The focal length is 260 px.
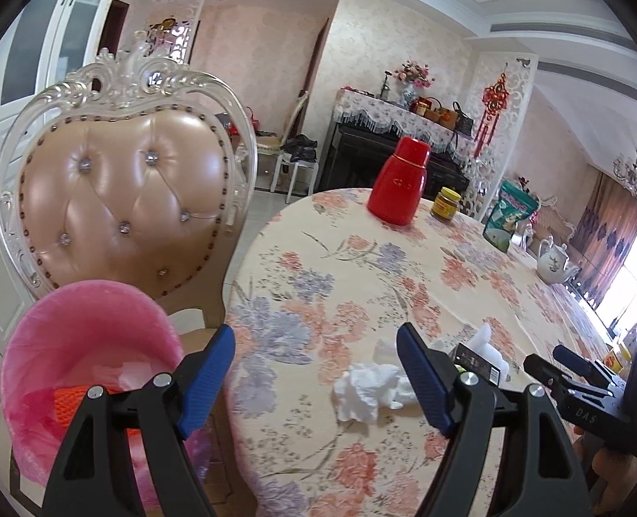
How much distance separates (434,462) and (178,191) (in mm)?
542

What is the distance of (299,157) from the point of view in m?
2.266

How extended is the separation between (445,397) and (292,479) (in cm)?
18.3

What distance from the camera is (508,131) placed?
5.915 feet

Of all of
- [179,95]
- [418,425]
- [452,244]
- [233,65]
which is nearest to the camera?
[418,425]

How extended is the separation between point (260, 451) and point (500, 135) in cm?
294.2

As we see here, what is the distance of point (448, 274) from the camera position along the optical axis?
53.5 cm

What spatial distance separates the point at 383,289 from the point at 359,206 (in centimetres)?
34.6

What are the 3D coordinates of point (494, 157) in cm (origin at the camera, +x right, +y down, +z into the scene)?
(179.6, -103.3, 204.4)

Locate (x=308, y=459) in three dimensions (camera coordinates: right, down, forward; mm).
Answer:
(-8, 182, 181)

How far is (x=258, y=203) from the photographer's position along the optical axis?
238.7 cm

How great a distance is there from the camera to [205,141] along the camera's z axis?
0.403 metres

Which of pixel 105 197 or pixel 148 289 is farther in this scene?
pixel 148 289

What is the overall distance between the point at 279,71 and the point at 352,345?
3.981m

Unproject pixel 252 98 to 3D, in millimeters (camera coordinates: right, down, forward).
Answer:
(-974, -2377, 3223)

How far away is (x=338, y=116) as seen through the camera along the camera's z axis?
82.80 inches

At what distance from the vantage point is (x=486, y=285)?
1.790ft

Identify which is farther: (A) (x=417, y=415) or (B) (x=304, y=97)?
(B) (x=304, y=97)

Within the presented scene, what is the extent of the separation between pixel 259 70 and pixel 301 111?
143.6 cm

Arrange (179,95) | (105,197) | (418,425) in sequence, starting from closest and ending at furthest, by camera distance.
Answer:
(418,425) < (105,197) < (179,95)

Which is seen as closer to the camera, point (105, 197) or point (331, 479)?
point (331, 479)

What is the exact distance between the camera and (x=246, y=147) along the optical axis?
458 millimetres

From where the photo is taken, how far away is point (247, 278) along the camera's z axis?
0.362 meters
